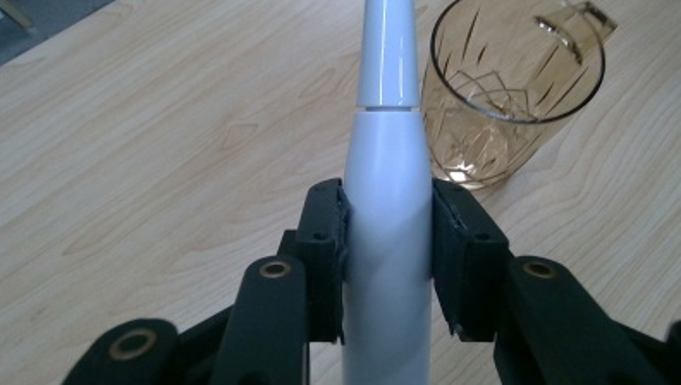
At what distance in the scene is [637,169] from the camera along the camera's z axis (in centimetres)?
24.6

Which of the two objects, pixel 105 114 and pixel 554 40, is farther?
pixel 105 114

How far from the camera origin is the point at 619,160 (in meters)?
0.249

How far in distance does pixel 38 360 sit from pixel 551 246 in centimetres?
32.6

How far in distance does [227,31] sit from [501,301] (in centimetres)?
31.0

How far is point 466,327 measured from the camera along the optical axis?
0.260ft

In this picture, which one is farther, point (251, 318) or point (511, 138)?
point (511, 138)

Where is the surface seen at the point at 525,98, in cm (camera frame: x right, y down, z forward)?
(11.4, -5.8, 22.7)

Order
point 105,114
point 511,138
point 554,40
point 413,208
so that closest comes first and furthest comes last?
point 413,208, point 511,138, point 554,40, point 105,114

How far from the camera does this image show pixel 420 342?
0.097 m

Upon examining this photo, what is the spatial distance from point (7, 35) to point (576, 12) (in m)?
1.534

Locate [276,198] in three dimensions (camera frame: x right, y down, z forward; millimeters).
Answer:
(-44, 4, 258)

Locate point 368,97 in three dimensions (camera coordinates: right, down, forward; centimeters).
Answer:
(0.7, -2.3, 9.1)

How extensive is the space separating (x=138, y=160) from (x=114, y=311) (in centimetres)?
10.6

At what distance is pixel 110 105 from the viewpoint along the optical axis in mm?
294

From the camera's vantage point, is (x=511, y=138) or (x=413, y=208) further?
(x=511, y=138)

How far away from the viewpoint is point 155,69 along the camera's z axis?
30.3 cm

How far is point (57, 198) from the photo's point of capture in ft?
0.883

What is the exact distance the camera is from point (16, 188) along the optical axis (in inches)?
10.80

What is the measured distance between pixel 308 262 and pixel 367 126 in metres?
0.037

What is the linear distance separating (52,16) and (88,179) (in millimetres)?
1257

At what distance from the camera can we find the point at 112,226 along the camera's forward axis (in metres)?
0.259

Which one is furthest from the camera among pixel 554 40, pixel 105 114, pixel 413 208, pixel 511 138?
pixel 105 114
